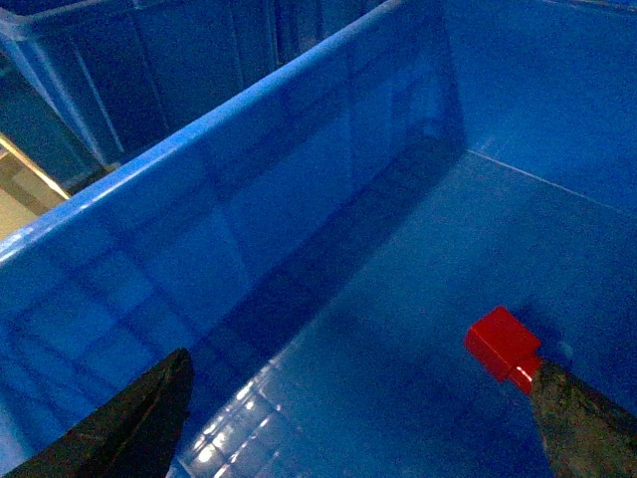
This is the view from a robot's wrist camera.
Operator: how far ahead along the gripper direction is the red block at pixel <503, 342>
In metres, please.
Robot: ~0.133 metres
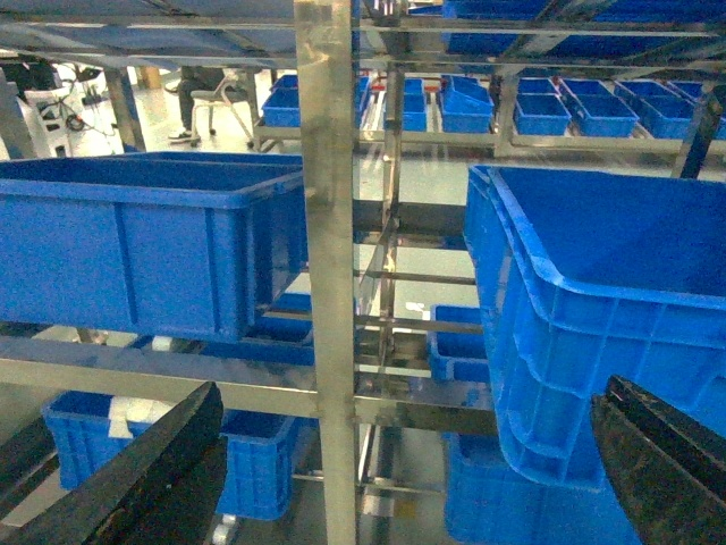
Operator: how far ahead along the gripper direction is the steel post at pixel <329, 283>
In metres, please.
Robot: ~0.264 metres
